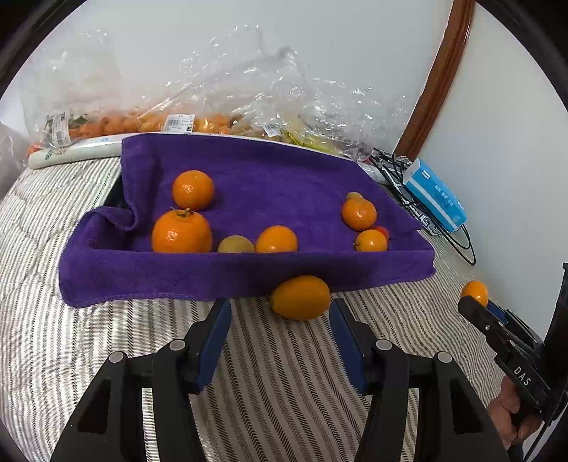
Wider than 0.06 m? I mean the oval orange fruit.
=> No.
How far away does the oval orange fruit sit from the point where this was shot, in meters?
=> Its depth is about 0.141 m.
